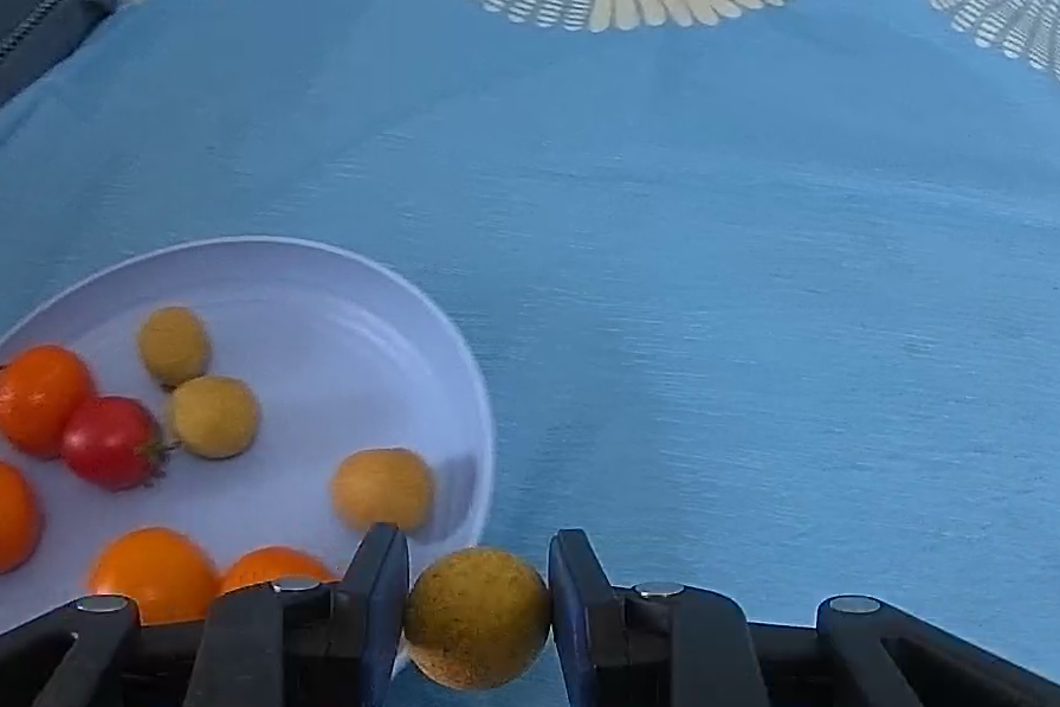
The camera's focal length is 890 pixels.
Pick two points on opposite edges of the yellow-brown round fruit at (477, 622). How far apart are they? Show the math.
Physical size: about 2.2 cm
Endpoints: (477, 547), (477, 691)
Apparent size = 691 - 547 = 144 px
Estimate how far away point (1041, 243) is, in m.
0.296
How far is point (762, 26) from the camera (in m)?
0.407
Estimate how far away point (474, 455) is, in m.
0.244
